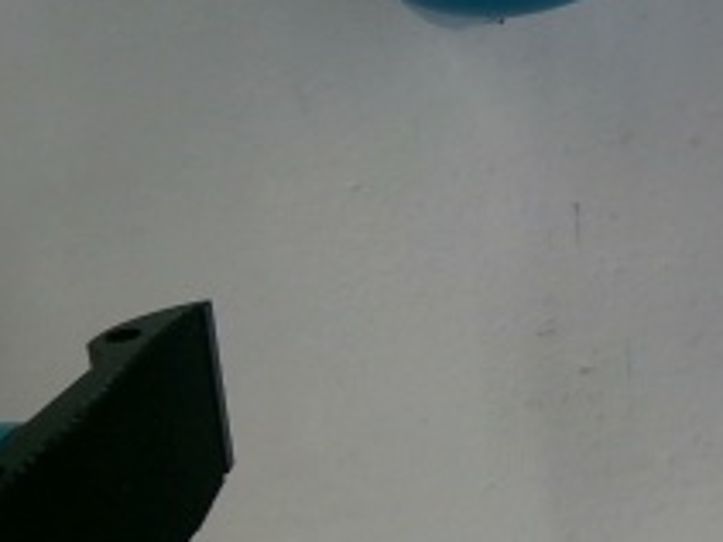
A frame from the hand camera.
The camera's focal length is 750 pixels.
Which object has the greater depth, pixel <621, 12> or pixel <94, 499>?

pixel <621, 12>

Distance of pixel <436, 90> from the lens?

~8.8 inches

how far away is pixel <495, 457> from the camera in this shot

~10.2 inches

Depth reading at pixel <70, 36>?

~9.3 inches

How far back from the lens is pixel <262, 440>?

~10.6 inches

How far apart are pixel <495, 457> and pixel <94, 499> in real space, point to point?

~8.0 inches

